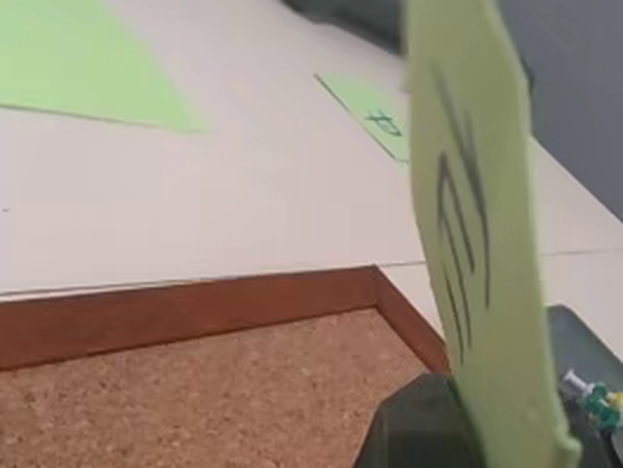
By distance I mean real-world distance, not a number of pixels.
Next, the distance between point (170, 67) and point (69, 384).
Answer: 24 cm
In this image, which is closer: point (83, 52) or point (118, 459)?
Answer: Point (118, 459)
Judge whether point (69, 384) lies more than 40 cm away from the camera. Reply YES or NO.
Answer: NO
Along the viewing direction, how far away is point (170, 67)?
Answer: 43 cm
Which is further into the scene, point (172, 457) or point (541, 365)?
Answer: Point (172, 457)
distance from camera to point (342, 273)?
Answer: 32 cm
